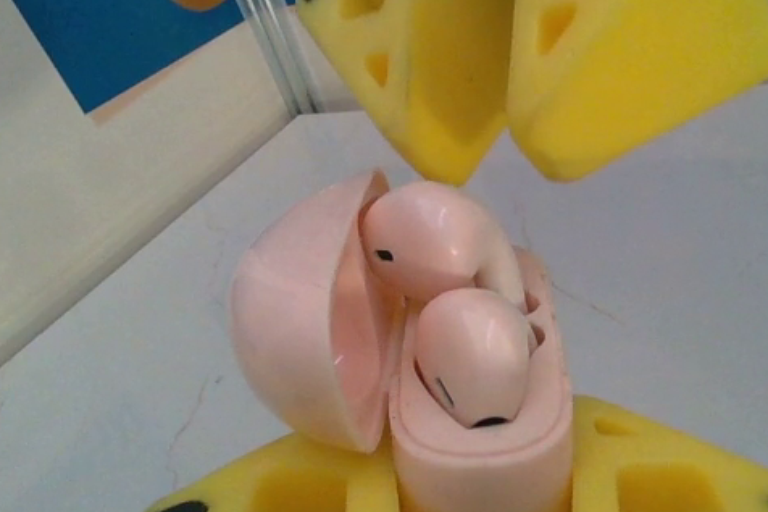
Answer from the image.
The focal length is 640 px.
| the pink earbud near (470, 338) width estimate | 1.2 cm |
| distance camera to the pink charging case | 6.0 cm |
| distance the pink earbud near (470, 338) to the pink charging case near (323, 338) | 1.5 cm |
